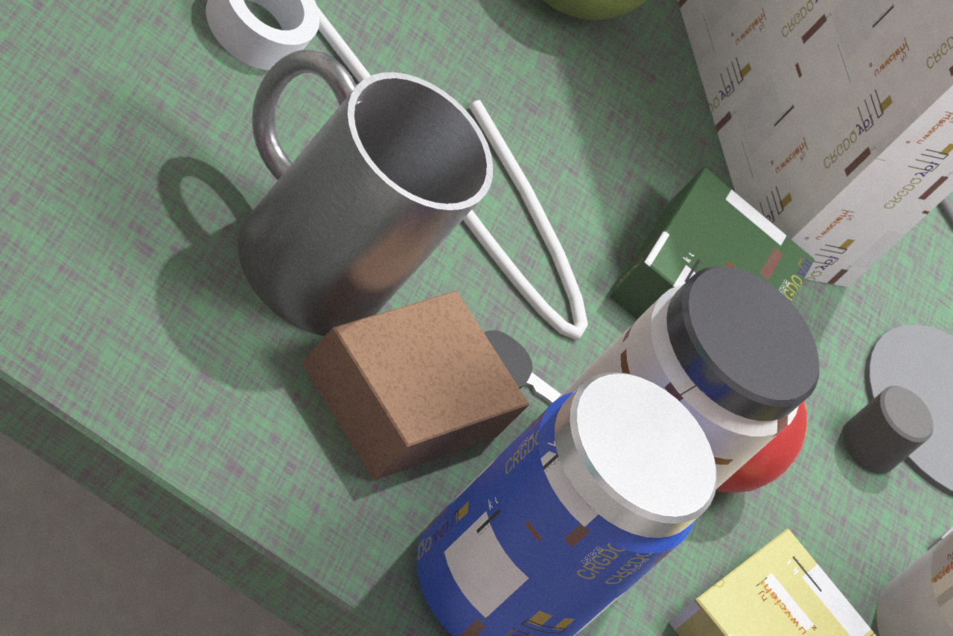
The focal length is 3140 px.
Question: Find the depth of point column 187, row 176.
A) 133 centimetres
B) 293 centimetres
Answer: A

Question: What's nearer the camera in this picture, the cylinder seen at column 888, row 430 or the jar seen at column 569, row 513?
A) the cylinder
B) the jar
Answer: B

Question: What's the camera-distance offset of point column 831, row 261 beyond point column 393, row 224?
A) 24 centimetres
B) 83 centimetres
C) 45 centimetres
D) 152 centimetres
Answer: A

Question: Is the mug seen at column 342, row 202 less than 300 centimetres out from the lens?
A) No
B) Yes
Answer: B

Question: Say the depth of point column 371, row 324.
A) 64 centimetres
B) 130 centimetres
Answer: B

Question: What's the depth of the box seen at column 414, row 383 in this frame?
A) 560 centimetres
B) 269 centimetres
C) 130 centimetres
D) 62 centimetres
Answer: C

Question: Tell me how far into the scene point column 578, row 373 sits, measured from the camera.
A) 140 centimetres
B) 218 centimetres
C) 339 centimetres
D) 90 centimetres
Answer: A

